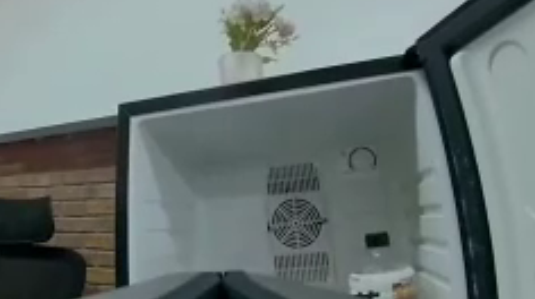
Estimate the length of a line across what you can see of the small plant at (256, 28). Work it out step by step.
Real span ≈ 13.9 cm
Edge pixels: (233, 3), (277, 52)
Span in the image = √((277 - 233)² + (52 - 3)²) = 66 px
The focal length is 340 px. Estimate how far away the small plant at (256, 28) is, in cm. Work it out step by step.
Depth = focal length · real span / span in the image = 340 · 13.9 / 66 = 71.6 cm
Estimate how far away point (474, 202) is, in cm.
26.3
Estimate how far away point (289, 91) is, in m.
0.409
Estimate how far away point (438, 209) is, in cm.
34.7
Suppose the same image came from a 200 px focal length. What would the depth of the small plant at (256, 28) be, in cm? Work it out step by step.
Depth = focal length · real span / span in the image = 200 · 13.9 / 66 = 42.1 cm
